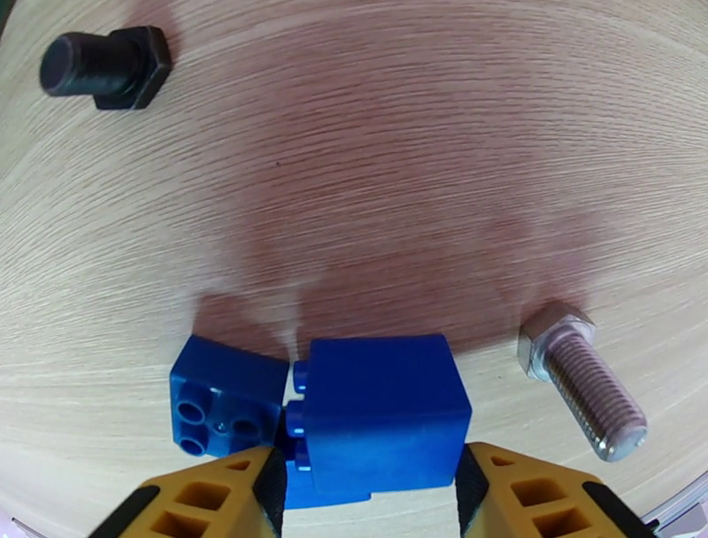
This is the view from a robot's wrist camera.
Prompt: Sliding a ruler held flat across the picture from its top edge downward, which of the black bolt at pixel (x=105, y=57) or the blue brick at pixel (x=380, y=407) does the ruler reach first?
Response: the black bolt

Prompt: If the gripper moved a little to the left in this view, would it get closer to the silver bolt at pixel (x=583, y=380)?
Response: no

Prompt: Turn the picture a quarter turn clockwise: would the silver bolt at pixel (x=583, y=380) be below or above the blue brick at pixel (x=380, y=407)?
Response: below

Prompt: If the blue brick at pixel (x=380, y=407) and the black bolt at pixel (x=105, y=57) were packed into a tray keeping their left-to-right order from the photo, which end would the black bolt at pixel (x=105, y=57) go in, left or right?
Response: left

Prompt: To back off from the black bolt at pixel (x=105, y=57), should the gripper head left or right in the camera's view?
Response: right

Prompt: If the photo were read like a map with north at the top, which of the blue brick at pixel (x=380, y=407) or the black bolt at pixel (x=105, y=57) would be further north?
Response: the black bolt

